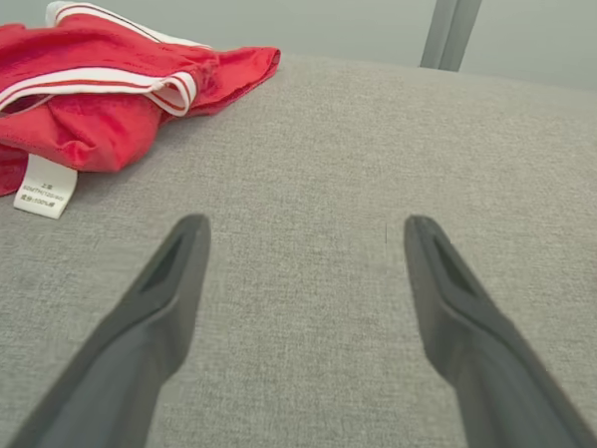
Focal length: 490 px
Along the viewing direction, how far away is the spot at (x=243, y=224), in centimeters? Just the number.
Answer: 25.2
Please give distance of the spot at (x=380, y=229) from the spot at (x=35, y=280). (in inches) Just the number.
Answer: 6.6
